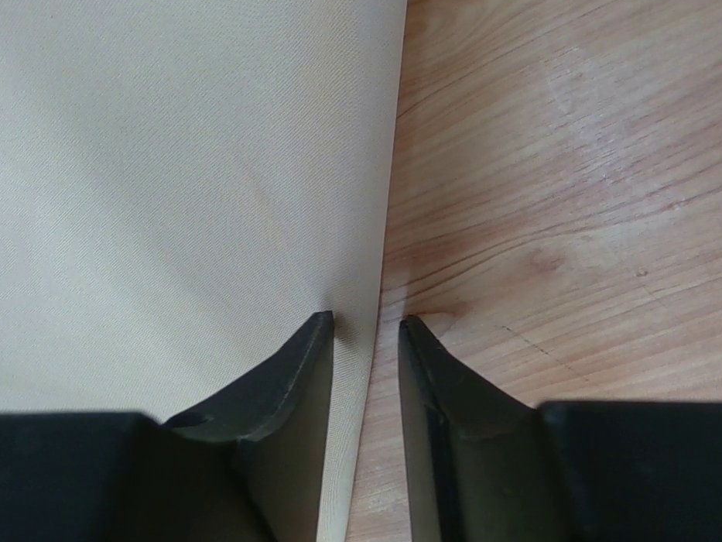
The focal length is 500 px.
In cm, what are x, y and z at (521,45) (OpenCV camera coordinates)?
(3.6, -5.1, 11.1)

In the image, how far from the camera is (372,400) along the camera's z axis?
0.559 feet

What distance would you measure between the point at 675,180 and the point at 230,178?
11.4cm

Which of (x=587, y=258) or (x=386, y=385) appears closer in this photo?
(x=587, y=258)

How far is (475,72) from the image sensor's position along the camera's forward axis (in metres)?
0.115

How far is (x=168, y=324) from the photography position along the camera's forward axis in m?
0.172

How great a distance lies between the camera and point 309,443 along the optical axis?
9.9 centimetres

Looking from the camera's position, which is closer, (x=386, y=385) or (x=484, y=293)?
(x=484, y=293)

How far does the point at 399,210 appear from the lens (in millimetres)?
136

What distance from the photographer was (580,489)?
3.1 cm

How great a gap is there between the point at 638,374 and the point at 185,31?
0.513ft

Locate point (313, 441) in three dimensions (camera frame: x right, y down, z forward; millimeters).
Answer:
(-10, 37, 107)

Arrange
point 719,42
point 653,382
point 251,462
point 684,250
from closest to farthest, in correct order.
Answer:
point 251,462
point 719,42
point 684,250
point 653,382

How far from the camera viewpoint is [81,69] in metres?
0.134

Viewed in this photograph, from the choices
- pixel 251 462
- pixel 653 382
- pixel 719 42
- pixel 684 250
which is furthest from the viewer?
pixel 653 382

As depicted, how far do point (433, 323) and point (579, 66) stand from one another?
0.258 feet

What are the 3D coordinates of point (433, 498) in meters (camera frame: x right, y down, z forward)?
(0.010, 0.032, 0.070)

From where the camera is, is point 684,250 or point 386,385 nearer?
point 684,250

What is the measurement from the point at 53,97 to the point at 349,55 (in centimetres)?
8.7

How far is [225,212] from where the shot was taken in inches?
5.76

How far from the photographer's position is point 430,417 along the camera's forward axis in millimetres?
75

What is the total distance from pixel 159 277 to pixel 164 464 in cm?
13.3
